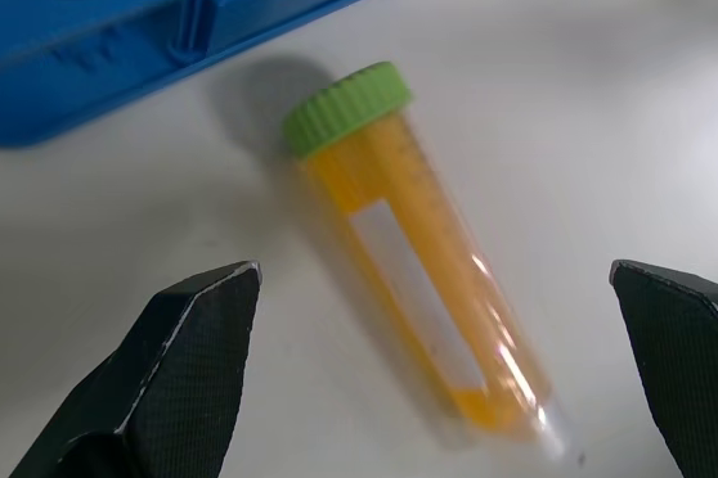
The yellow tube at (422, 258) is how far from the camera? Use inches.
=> ~5.6 inches
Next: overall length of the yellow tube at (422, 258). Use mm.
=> ~113 millimeters
